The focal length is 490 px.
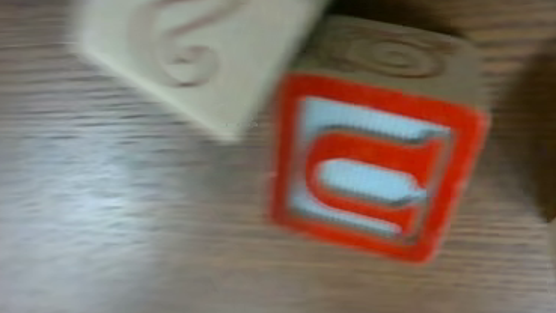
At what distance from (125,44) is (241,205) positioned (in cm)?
5.9

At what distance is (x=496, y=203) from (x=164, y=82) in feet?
0.25

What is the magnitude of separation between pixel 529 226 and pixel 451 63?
5.0 cm

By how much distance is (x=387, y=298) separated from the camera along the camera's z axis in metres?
0.13

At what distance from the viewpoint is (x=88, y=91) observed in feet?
0.40

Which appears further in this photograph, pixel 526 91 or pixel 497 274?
pixel 497 274

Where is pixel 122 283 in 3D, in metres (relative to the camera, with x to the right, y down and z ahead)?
(-0.049, 0.041, 0.156)

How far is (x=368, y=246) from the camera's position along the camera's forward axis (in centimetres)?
8.4

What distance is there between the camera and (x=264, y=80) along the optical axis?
0.07 metres

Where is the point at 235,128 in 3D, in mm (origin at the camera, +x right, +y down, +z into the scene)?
(-7, -4, 79)

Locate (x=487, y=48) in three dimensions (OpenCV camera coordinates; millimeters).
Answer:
(39, -20, 90)

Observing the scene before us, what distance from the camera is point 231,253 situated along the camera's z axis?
136 mm

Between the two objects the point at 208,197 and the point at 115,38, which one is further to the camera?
the point at 208,197

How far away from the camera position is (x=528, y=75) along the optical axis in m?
0.09

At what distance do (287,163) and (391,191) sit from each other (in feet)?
0.06

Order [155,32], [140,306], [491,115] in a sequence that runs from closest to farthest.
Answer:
[155,32], [491,115], [140,306]

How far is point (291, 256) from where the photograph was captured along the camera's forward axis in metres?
0.13

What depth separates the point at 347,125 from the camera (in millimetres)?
73

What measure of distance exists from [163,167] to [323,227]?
5.7 centimetres

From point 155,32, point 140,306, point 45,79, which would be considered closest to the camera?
point 155,32

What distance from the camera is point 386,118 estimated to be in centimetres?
7.1
